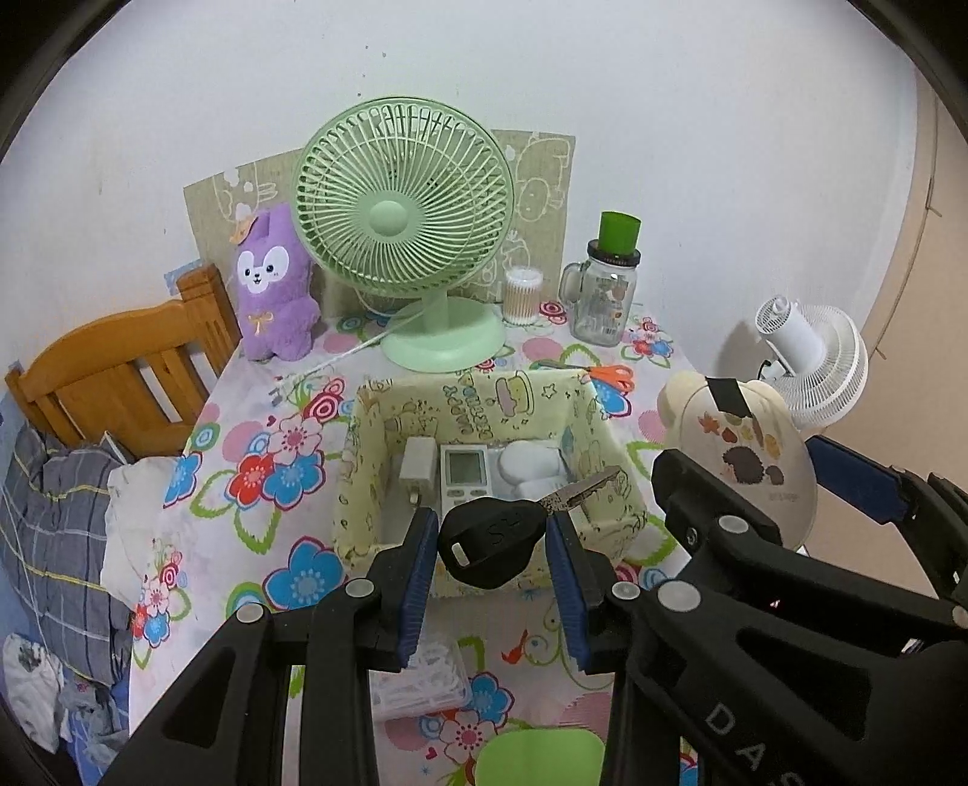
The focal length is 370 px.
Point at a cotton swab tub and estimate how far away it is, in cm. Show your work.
Pixel: (524, 297)
Edges: (502, 294), (540, 298)
Span in pixels = sqrt((540 - 502)^2 + (298 - 294)^2) = 38 px
Actual span ≈ 5.5 cm
Depth = focal length * actual span / span in pixels = 370 * 5.5 / 38 = 53.6 cm
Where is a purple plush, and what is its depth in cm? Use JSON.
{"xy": [276, 285], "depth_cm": 41.2}
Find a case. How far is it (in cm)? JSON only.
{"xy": [745, 448], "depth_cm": 11.0}
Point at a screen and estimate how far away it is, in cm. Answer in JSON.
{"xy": [463, 475], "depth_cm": 31.9}
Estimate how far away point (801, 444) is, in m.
0.11
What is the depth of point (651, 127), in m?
0.39
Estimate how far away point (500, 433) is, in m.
0.34
